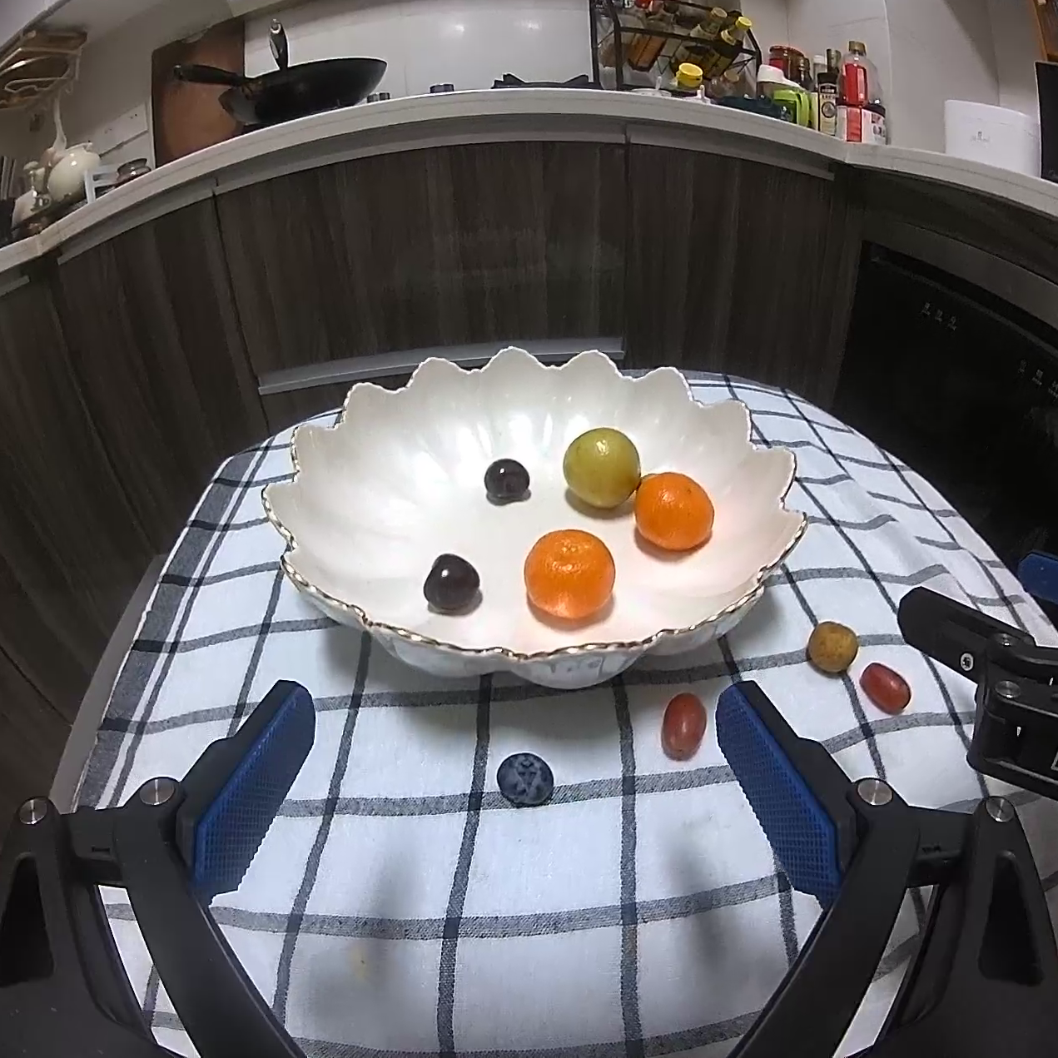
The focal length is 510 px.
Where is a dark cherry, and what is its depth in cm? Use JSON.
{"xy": [451, 583], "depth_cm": 25.0}
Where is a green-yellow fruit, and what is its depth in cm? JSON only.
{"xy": [602, 468], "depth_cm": 29.6}
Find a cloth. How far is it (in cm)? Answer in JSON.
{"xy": [437, 932], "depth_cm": 14.3}
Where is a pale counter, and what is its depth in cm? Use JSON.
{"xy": [437, 114], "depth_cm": 48.4}
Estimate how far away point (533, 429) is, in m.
0.379
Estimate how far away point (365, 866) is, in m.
0.164
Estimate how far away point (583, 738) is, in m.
0.210
